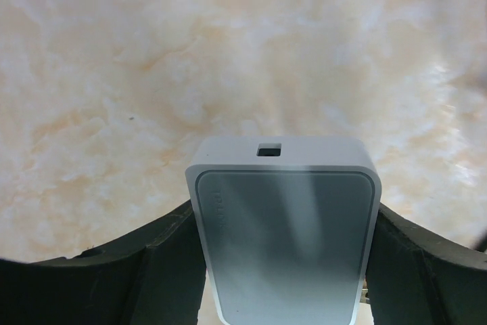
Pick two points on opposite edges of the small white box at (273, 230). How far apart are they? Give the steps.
Physical size ≈ 6.7 cm
Edge pixels: (199, 230), (373, 230)
Apparent size = 373 − 199 = 174 px
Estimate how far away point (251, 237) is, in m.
0.12
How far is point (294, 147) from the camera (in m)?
0.10
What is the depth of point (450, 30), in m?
0.20
